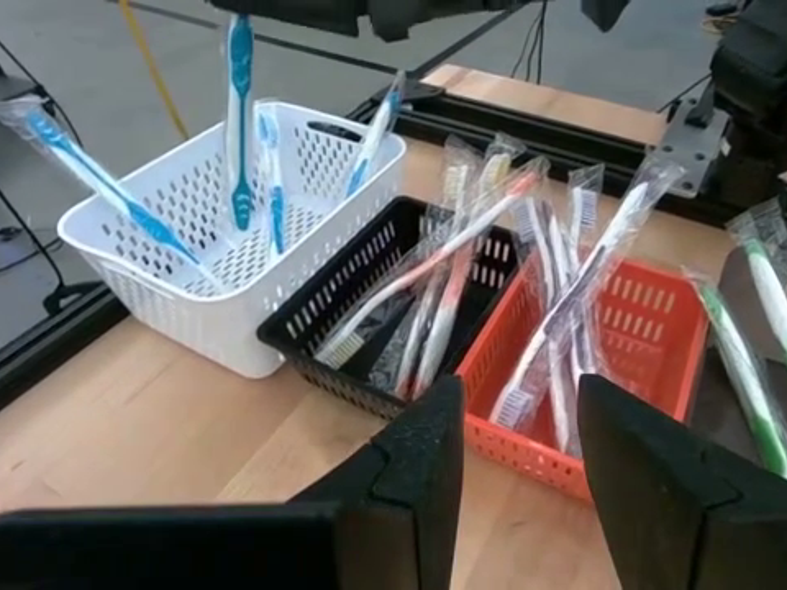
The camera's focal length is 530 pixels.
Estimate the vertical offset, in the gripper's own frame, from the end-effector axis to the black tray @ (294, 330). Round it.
down by 0.07 metres
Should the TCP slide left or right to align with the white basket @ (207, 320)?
left
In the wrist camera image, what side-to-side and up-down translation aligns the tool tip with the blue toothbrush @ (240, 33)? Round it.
left by 0.13 metres and up by 0.09 metres
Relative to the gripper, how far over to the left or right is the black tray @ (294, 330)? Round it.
left by 0.12 metres
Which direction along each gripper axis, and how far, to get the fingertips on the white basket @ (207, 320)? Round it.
left by 0.16 metres, down by 0.06 metres and forward by 0.17 metres
